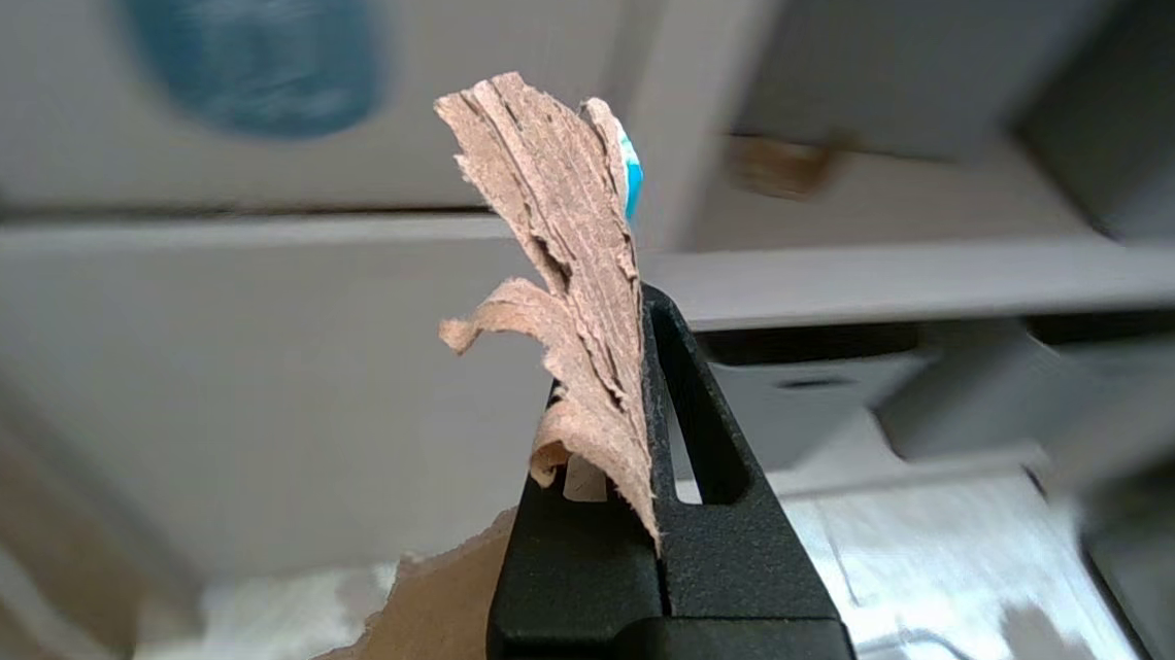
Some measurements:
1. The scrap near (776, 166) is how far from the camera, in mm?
about 611 mm
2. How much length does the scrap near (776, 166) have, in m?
about 0.102 m
